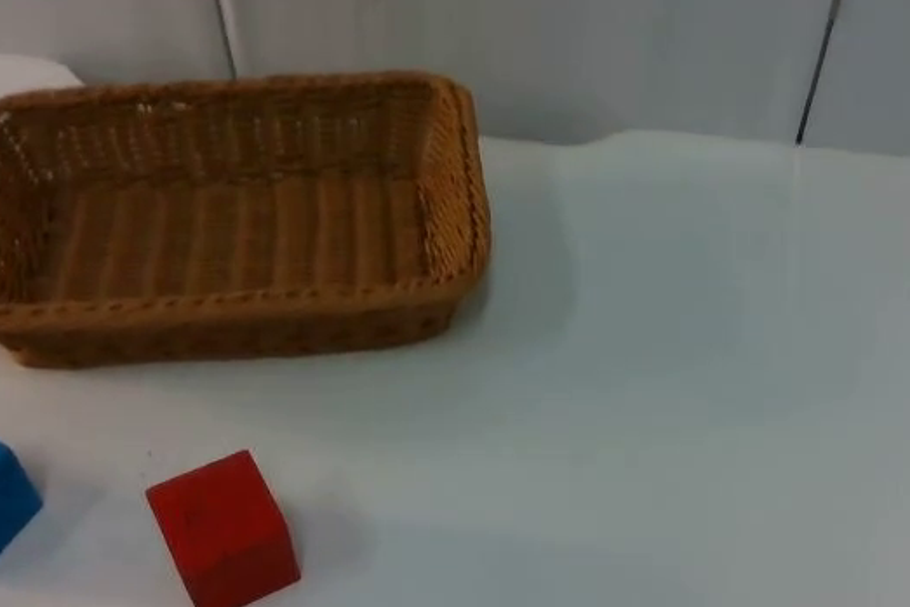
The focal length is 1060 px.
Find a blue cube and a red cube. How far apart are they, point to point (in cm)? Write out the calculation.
Blue cube: at (13, 501), depth: about 51.0 cm
Red cube: at (218, 515), depth: about 47.4 cm
Difference across the image: about 10.8 cm
Depth difference = 51.0 - 47.4 = 3.6 cm
Total distance = sqrt(difference across the image^2 + depth difference^2) = sqrt(10.8^2 + 3.6^2) = 11.4 cm
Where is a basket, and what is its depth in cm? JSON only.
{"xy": [284, 214], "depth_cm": 65.3}
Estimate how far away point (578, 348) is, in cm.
60.7
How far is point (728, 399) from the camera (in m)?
0.587
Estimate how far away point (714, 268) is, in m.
0.653
